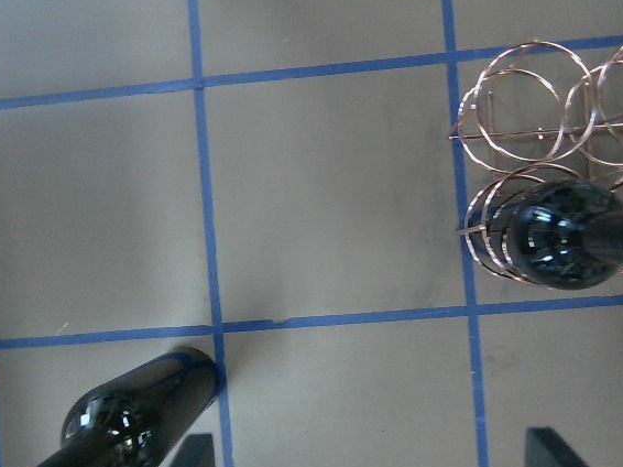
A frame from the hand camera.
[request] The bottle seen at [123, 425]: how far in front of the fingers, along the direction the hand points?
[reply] About 0.169 metres.
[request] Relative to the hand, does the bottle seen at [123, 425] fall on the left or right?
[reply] Left.
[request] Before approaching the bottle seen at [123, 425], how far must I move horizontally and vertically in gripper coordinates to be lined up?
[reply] Left by 0.147 metres / down by 0.070 metres.
